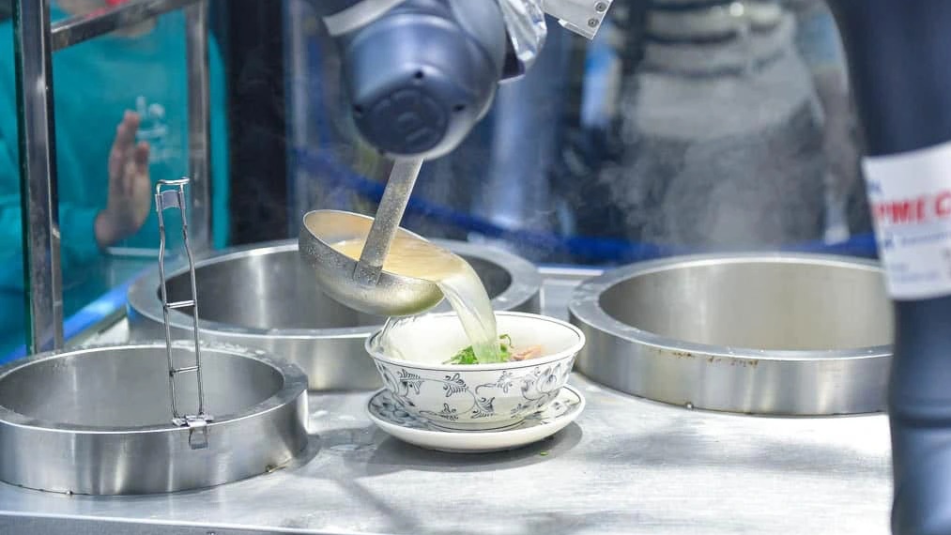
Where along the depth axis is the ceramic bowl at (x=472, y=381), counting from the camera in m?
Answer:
1.89
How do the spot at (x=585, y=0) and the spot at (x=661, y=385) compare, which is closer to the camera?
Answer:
spot at (x=585, y=0)
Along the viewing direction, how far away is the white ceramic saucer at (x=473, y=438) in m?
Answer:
1.91
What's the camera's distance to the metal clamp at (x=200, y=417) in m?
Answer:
1.86
